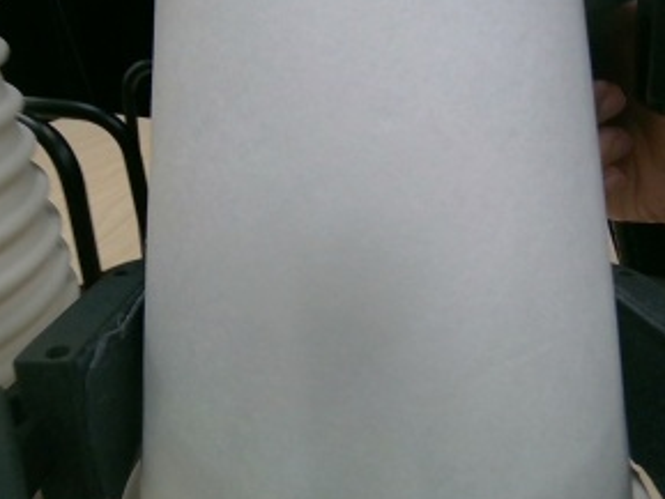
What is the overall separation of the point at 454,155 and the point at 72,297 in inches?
5.43

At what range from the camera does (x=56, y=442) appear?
0.202 ft

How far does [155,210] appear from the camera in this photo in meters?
0.068

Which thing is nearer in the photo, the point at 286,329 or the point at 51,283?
the point at 286,329

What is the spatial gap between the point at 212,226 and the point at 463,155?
30 mm

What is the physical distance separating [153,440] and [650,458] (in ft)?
0.215

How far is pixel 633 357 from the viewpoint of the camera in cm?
6.8

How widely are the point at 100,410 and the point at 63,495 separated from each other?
1.3cm

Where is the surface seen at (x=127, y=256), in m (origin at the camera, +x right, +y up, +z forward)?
(-0.136, -0.005, 0.327)

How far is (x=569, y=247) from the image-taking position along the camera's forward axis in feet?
0.201

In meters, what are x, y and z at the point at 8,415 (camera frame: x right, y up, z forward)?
(-0.039, -0.020, 0.058)

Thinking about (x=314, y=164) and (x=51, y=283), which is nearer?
(x=314, y=164)

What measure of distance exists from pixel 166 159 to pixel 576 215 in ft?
0.173

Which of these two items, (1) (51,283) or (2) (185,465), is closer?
(2) (185,465)

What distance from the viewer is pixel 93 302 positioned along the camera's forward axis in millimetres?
73

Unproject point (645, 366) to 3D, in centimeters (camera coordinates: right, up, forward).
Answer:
(4.1, -1.5, 6.6)

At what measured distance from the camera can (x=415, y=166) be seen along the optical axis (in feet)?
0.182

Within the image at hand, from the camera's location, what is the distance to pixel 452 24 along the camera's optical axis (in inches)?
2.24

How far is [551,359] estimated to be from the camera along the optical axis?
0.058m

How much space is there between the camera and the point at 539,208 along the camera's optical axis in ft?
0.194
